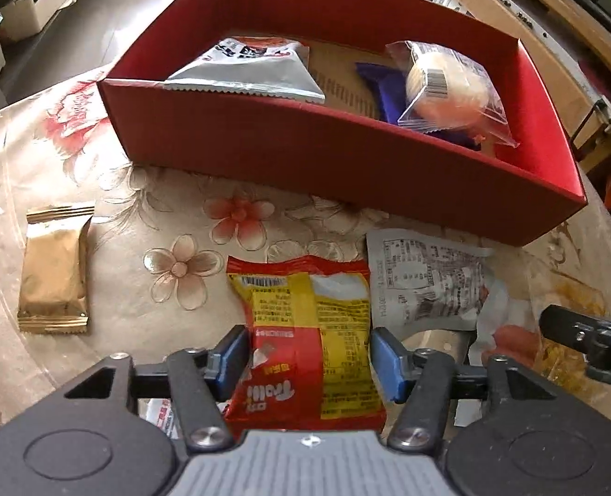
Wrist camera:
Looking at this photo, what's the depth of the spot at (156, 238) in centimeters? 18.0
How much further away from here is the spot at (444, 236) than the spot at (37, 394) in centimeters? 7.3
Looking at this photo, is the spot at (495, 329) or the spot at (97, 438) farther from where the picture was taken? spot at (495, 329)
From the spot at (97, 438), how far is the spot at (156, 238) in centimeters? 14.2
